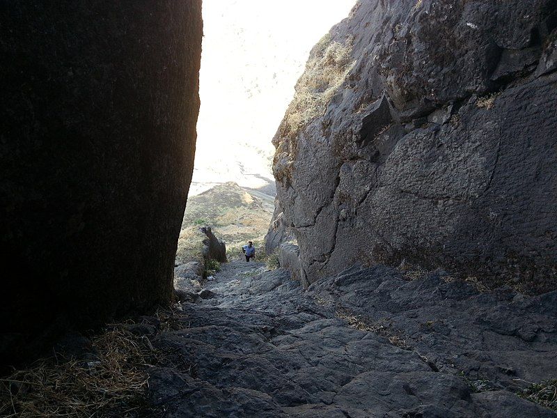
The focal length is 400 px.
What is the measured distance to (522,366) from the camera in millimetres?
2789

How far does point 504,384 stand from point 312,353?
129 cm

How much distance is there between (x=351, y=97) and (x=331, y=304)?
3310 mm

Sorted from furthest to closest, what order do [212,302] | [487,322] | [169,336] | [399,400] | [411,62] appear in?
1. [212,302]
2. [411,62]
3. [487,322]
4. [169,336]
5. [399,400]

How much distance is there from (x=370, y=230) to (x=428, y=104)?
1.80 m

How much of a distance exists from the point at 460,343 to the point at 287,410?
6.02 feet

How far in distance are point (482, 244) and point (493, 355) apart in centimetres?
137

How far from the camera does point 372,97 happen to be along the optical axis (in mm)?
5770

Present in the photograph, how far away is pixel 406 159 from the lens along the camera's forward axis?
4.95 meters

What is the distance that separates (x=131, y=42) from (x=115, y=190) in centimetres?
99

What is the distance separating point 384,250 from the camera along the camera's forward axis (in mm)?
5266

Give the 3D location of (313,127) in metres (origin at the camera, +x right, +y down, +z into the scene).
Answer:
(0.62, -1.44, 7.00)

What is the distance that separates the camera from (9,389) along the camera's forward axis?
1.91m

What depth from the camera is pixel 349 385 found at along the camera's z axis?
2.51 meters

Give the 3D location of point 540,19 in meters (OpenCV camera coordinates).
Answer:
(2.38, -1.73, 3.61)

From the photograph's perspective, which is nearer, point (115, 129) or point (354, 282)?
point (115, 129)

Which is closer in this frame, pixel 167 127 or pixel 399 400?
pixel 399 400

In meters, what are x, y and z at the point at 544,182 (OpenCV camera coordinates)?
(2.38, -0.23, 3.56)

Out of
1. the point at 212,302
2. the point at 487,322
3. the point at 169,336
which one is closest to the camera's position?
the point at 169,336

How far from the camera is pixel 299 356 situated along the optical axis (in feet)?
9.55

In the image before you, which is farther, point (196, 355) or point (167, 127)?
point (167, 127)

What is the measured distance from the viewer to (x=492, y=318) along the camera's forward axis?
3.51 m

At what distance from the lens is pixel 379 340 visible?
3.38 metres
